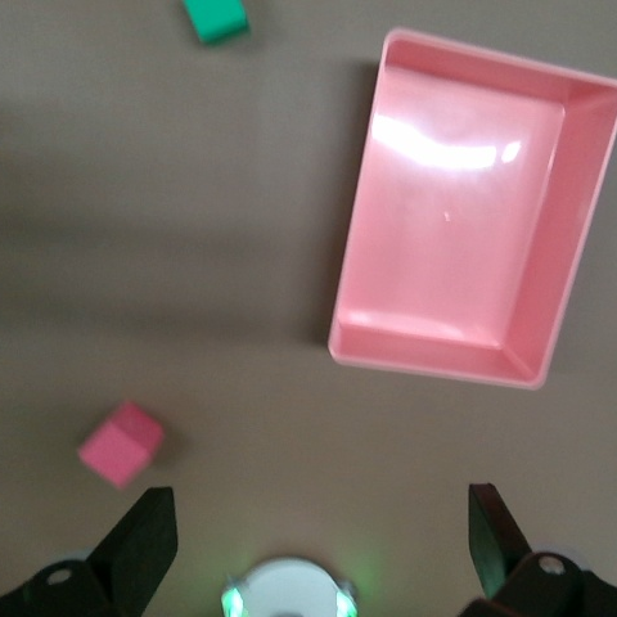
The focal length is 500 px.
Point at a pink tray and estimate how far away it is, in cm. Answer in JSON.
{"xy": [487, 151], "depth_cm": 57.2}
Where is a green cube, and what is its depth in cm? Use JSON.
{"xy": [219, 19], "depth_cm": 47.1}
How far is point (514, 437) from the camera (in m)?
0.683
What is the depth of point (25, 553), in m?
0.677
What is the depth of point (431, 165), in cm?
57.2
